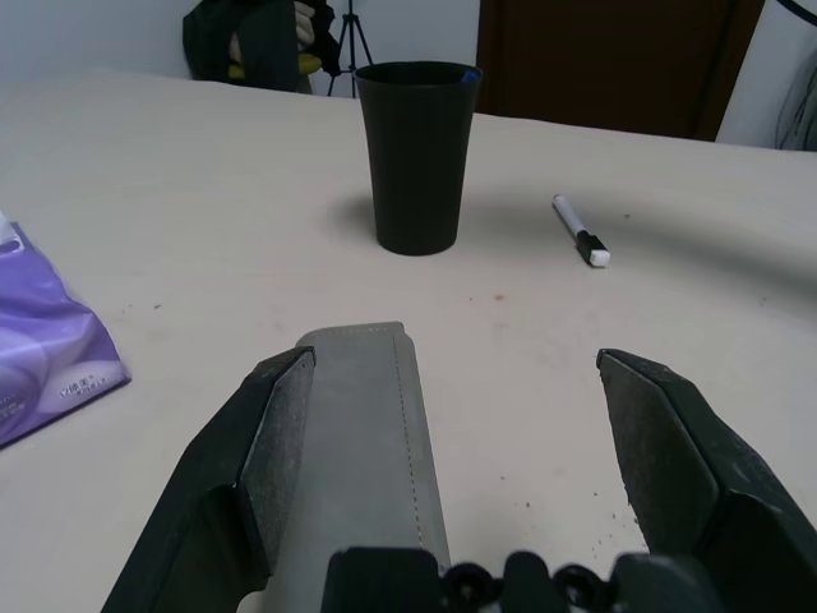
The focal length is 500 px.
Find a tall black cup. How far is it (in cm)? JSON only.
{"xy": [416, 160], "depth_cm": 30.9}
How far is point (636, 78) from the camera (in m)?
1.701
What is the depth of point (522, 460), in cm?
21.3
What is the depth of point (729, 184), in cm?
46.1
